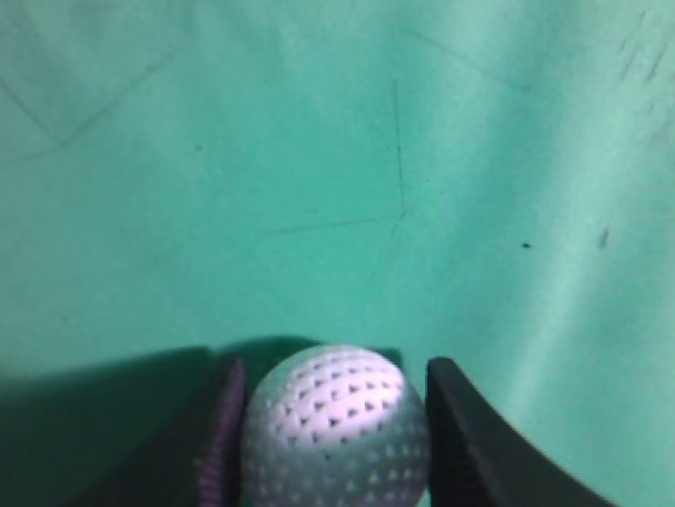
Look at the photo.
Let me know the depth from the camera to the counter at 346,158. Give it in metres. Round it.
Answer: 0.12 metres from the camera.
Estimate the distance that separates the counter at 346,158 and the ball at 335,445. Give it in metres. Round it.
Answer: Straight line: 0.06 metres.
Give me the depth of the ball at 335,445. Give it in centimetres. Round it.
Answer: Roughly 10 centimetres.
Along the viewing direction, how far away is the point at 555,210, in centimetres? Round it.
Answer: Roughly 13 centimetres.
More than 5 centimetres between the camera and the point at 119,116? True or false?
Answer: True.
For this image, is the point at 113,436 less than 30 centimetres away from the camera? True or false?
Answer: True.
